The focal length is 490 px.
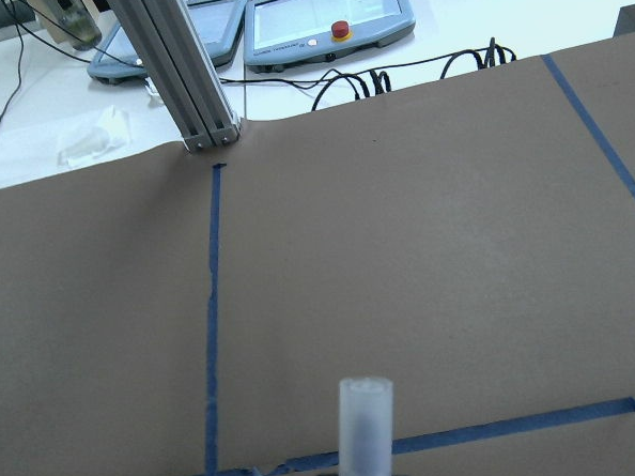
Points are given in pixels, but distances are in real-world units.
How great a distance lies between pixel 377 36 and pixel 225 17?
12.51 inches

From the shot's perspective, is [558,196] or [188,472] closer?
[188,472]

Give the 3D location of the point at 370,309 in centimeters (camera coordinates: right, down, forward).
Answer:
(4.6, 6.2, 42.8)

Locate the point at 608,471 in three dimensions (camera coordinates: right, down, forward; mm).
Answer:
(189, 152, 317)

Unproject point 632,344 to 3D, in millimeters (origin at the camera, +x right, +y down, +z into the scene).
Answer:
(232, 79, 362)

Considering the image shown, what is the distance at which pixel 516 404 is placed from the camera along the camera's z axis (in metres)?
0.354

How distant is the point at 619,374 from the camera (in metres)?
0.351

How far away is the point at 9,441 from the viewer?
0.427 m

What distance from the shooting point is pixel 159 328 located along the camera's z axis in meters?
0.464

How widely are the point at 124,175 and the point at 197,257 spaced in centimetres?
18.3

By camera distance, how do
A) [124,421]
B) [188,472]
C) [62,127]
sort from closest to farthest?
[188,472], [124,421], [62,127]

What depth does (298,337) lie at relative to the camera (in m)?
0.426

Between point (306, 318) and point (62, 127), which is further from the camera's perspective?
point (62, 127)

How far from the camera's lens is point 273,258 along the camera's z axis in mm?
486

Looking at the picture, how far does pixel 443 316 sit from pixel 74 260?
1.302 feet

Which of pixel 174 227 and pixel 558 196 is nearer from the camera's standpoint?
pixel 558 196

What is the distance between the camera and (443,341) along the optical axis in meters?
0.396

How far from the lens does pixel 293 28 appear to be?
2.869 ft

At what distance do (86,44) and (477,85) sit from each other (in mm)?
856

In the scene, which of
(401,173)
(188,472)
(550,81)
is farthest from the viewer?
(550,81)

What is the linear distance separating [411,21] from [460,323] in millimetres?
587

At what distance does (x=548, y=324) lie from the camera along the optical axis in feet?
1.263

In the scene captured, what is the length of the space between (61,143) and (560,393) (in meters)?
0.850
